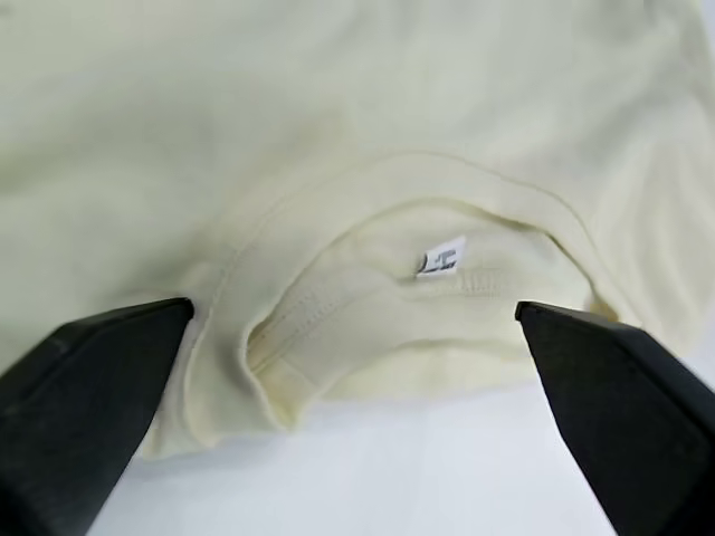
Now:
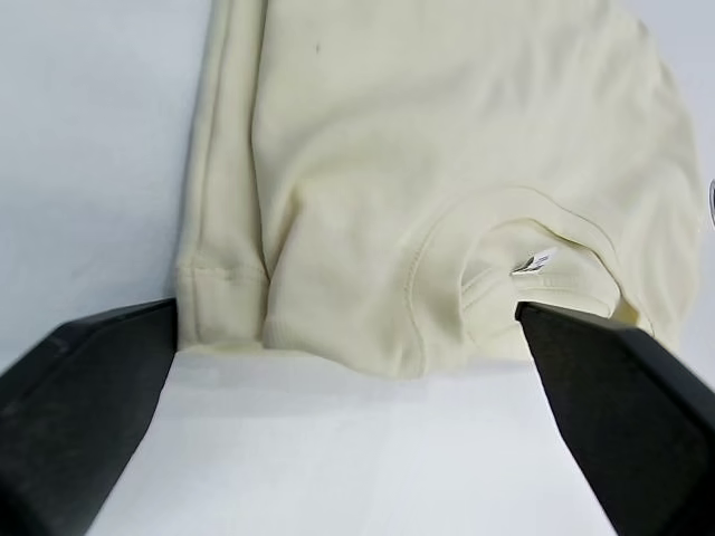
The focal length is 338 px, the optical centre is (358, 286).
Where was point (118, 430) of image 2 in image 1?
on the gripper
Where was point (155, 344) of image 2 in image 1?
on the gripper
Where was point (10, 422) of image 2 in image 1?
on the gripper
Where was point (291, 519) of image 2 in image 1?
out of view
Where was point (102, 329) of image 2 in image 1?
on the gripper
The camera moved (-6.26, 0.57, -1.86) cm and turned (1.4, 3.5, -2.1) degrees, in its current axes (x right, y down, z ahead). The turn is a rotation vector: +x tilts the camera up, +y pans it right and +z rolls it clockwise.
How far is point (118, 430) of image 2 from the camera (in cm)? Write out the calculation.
Match in image 1: it moves with the camera, so can't triangulate
Depth ≈ 7.0 cm
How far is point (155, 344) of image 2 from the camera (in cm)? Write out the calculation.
Match in image 1: it moves with the camera, so can't triangulate
Depth ≈ 7.9 cm
